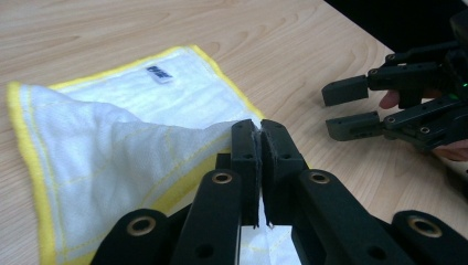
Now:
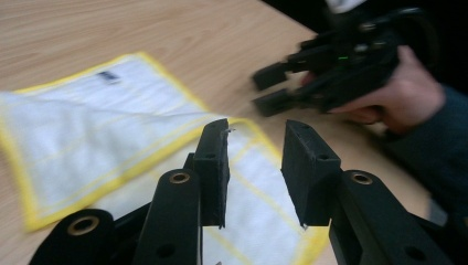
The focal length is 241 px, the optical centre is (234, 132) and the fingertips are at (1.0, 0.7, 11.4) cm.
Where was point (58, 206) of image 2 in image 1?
[84, 248]
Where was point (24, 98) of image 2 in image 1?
[63, 95]
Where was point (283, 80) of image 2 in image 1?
[361, 97]
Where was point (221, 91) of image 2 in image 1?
[282, 102]
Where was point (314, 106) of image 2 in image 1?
[408, 139]
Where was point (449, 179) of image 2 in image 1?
out of view
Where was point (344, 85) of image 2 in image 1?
[463, 122]
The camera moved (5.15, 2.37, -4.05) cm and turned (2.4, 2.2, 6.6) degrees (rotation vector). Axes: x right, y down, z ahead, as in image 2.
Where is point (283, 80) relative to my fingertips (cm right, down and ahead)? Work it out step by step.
In image 1: (361, 97)
Lens distortion: small
Corrected for the turn = (361, 97) rotated by (-2.4, -2.2, -6.6) degrees = (345, 94)
Shift in x = 345 − 283 = 62 px
Pixels from centre = 345 − 234 = 111 px
Depth = (focal length × move right − pixels from centre × move ahead) / shift = (241 × 5.15 − 111 × (-4.05)) / 62 = (1241.15 − (-449.55)) / 62 = 1690.7 / 62 = 27.3 cm
Right of the camera = (x − centre x) × depth / focal length = (283 − 234) × 27.3 / 241 = 5.6 cm
Down from the camera = (y − centre y) × depth / focal length = (80 − 132) × 27.3 / 241 = -5.9 cm
Offset = (right, down, depth) − fingertips = (5.6, -5.9, 27.3) − (1.0, 0.7, 11.4) = (4.6, -6.6, 15.9) cm
Would the fingertips close on that exact spot? no
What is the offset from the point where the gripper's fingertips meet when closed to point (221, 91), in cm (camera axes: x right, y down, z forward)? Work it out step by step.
In image 1: (282, 102)
Lens distortion: small
Corrected for the turn = (282, 102) rotated by (-2.4, -2.2, -6.6) degrees = (269, 108)
Shift in x = 269 − 221 = 48 px
Pixels from centre = 269 − 234 = 35 px
Depth = (focal length × move right − pixels from centre × move ahead) / shift = (241 × 5.15 − 35 × (-4.05)) / 48 = (1241.15 − (-141.75)) / 48 = 1382.9 / 48 = 28.8 cm
Right of the camera = (x − centre x) × depth / focal length = (221 − 234) × 28.8 / 241 = -1.6 cm
Down from the camera = (y − centre y) × depth / focal length = (91 − 132) × 28.8 / 241 = -4.9 cm
Offset = (right, down, depth) − fingertips = (-1.6, -4.9, 28.8) − (1.0, 0.7, 11.4) = (-2.6, -5.6, 17.4) cm
Would the fingertips close on that exact spot? no
